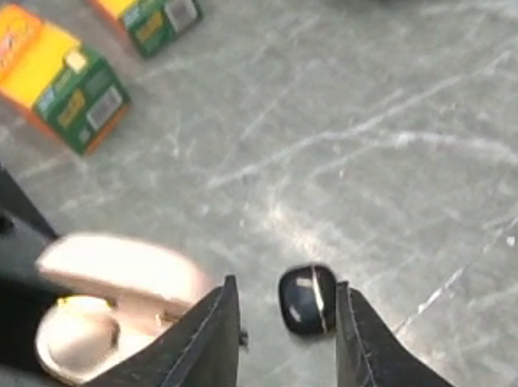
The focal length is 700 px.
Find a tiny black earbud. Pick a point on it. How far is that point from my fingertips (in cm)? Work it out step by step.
Where the fingertips would meet: at (283, 305), depth: about 14.9 cm
Tiny black earbud: at (304, 301), depth: about 50.1 cm
Forward = object depth - fingertip depth = 50.1 - 14.9 = 35.2 cm
Right of the fingertips: about 0.3 cm
Down from the fingertips: about 4.1 cm
Straight-line distance = sqrt(forward^2 + right^2 + down^2) = sqrt(35.2^2 + 0.3^2 + 4.1^2) = 35.4 cm
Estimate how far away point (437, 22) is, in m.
0.614
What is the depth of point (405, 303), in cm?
51.3
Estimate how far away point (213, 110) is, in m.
0.611
